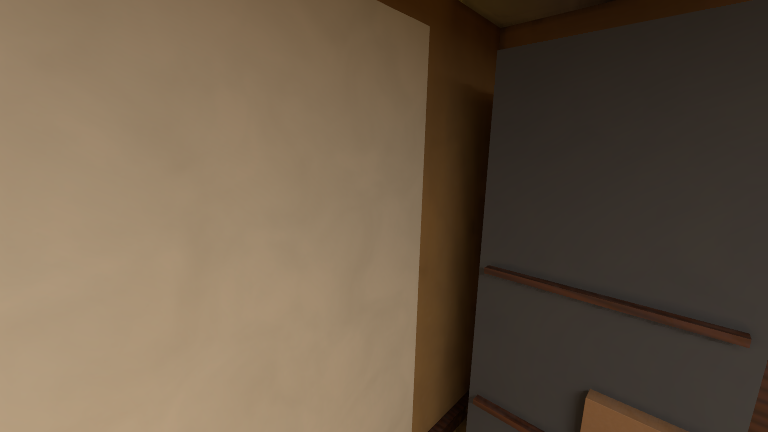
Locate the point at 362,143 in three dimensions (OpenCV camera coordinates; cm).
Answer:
(-8.6, -28.9, 131.1)

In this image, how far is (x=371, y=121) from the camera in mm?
1328

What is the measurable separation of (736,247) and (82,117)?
1.855 m

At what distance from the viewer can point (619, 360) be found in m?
1.330

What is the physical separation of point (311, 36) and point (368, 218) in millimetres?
701

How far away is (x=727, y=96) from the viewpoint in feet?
3.402

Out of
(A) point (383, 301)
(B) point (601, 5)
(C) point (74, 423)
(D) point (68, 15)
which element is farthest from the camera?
(B) point (601, 5)

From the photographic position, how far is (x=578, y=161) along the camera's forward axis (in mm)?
1341

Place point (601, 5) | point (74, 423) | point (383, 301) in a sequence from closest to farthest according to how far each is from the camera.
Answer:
point (74, 423)
point (383, 301)
point (601, 5)

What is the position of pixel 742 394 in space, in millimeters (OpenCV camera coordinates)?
(1198, 596, 1099)

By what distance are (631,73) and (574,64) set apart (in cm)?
20.1

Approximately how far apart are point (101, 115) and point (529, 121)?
1.472m

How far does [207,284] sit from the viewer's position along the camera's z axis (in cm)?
95.4

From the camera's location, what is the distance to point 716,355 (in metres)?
1.130

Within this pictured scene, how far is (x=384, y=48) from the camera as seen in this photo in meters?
1.321

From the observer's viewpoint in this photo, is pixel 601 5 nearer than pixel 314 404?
No

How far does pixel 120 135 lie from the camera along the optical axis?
762mm

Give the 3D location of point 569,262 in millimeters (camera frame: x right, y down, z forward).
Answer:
(796, 200, 1412)

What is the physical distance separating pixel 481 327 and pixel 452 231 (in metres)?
0.694

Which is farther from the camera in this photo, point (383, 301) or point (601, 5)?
point (601, 5)

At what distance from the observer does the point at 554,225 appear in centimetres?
143.4

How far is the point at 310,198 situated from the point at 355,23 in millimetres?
659

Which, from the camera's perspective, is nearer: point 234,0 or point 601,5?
point 234,0
